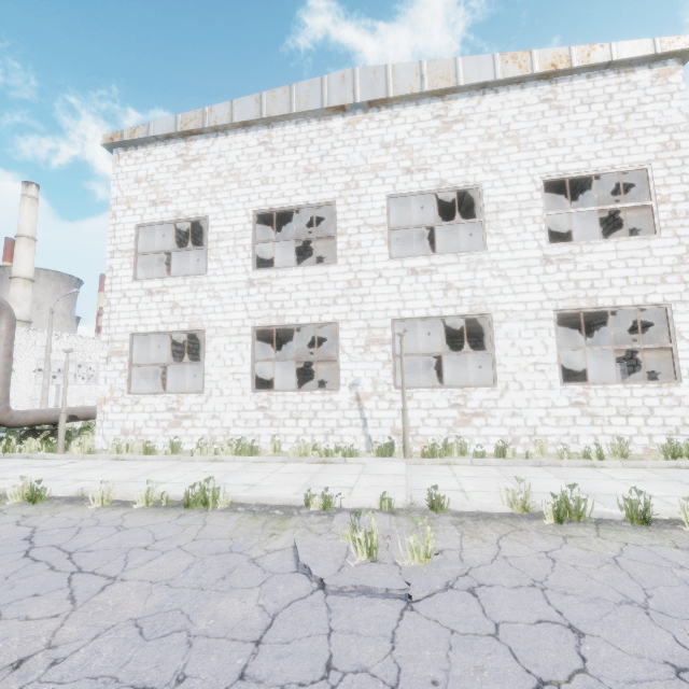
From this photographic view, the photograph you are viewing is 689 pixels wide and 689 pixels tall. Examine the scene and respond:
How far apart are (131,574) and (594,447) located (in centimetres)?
1040

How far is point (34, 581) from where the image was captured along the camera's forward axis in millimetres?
3535

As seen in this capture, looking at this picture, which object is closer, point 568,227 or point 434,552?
point 434,552

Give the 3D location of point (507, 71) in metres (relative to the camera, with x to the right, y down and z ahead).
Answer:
(4.91, -8.21, 10.37)

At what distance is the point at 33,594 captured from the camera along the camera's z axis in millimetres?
3307

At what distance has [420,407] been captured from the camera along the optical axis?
9.98 metres

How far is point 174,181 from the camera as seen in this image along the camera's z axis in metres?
12.3

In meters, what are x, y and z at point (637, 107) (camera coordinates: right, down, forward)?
(8.42, -6.82, 9.89)

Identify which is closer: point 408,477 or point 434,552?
point 434,552

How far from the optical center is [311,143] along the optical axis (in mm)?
11570

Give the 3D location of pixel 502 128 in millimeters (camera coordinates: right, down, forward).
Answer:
(4807, -6579, 10500)

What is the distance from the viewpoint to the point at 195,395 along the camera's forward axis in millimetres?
11250

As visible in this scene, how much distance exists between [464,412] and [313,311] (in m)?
5.40

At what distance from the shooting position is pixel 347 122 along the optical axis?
11.4 meters

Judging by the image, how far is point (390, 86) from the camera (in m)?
11.0

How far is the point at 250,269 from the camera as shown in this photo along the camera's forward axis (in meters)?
11.4

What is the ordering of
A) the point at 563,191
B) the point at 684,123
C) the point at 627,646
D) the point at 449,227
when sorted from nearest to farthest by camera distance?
the point at 627,646
the point at 684,123
the point at 563,191
the point at 449,227

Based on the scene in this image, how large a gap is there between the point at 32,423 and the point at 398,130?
16.3 metres

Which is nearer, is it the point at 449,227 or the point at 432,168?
the point at 432,168

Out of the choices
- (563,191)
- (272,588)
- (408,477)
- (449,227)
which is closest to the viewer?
(272,588)

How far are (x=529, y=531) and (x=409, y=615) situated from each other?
7.96 ft

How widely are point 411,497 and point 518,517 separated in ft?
4.94

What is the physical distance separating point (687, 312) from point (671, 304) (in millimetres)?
423
